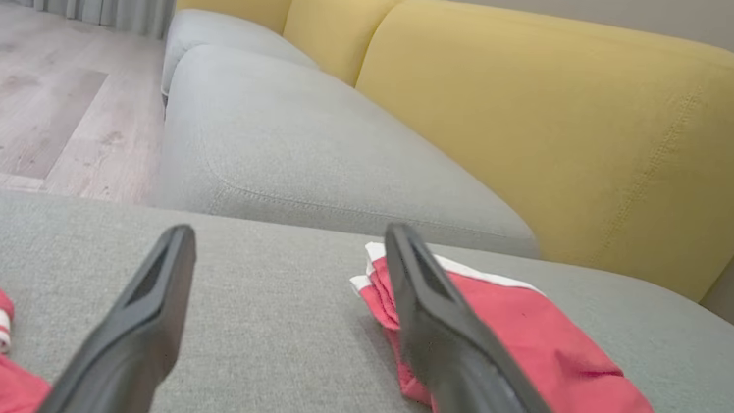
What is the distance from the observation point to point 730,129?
0.742m

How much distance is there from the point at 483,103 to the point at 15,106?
4.511ft

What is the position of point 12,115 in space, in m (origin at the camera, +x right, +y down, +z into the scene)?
(-1.052, -0.273, 1.269)

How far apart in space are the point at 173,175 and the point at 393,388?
560mm

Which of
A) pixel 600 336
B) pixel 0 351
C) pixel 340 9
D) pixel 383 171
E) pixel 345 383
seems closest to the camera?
pixel 0 351

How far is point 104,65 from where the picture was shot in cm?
209.8

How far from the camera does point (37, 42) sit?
2.073 metres

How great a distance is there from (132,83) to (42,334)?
2.061 m

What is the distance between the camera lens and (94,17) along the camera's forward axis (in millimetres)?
2959

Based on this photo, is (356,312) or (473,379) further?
(356,312)

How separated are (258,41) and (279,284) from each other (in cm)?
168.6

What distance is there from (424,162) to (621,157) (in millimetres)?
293

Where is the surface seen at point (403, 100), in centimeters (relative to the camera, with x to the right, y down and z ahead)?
(9.8, -29.5, 136.9)

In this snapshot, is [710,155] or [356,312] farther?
[710,155]

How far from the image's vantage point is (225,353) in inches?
9.59

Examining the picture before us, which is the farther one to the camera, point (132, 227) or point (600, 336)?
point (600, 336)

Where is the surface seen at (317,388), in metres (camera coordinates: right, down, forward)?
(-0.026, 0.094, 0.247)

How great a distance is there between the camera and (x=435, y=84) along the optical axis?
124.9cm

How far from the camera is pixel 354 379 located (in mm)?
264

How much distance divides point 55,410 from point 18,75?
204.7 centimetres

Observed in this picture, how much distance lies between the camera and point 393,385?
271 millimetres

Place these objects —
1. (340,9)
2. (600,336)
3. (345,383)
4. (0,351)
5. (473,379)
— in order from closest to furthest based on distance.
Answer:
1. (473,379)
2. (0,351)
3. (345,383)
4. (600,336)
5. (340,9)

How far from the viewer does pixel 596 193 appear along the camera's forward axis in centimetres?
80.0
